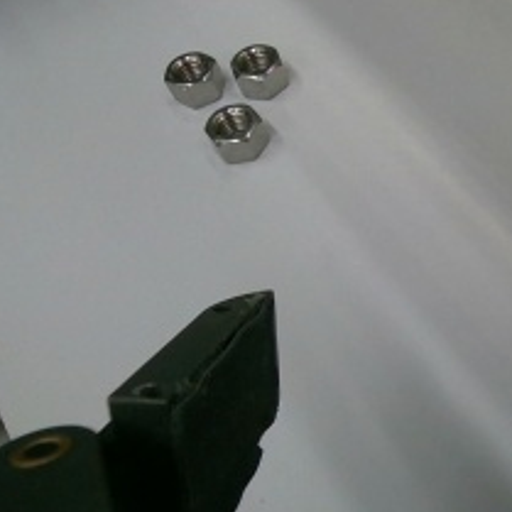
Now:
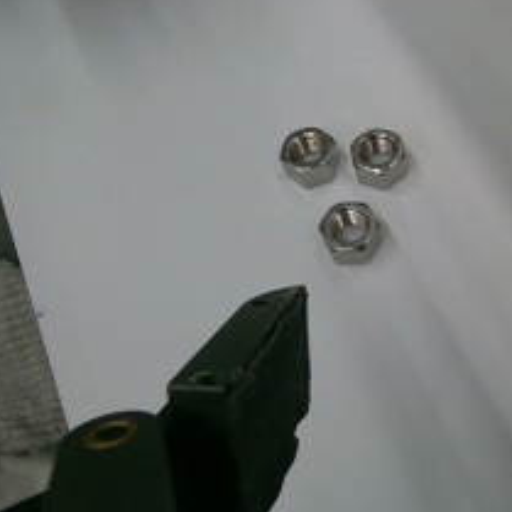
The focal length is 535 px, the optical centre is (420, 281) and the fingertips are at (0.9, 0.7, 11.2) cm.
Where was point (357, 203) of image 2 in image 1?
[239, 106]
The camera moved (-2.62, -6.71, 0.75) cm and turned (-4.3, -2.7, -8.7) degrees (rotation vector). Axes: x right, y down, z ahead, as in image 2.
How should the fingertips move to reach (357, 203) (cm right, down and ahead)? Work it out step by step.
Match in image 1: (239, 106)
Lens distortion: small
Without the rotation = (239, 106) rotated by (4.3, 2.7, 8.7) degrees = (294, 39)
Parallax in y = 39 - 203 = -164 px
Pixels from centre = 39 - 281 = -242 px
Depth = (focal length * move down - pixels from centre * move ahead) / parallax = (535 * (-6.71) - (-242) * 0.75) / (-164) = (-3589.85 - (-181.5)) / (-164) = -3408.35 / (-164) = 20.8 cm
Right of the camera = (x - centre x) * depth / focal length = (357 - 420) * 20.8 / 535 = -2.4 cm
Down from the camera = (y - centre y) * depth / focal length = (203 - 281) * 20.8 / 535 = -3.0 cm
From the fingertips = (right, down, depth) - fingertips = (-2.4, -3.0, 20.8) - (0.9, 0.7, 11.2) = (-3.3, -3.7, 9.6) cm
Between the fingers? no
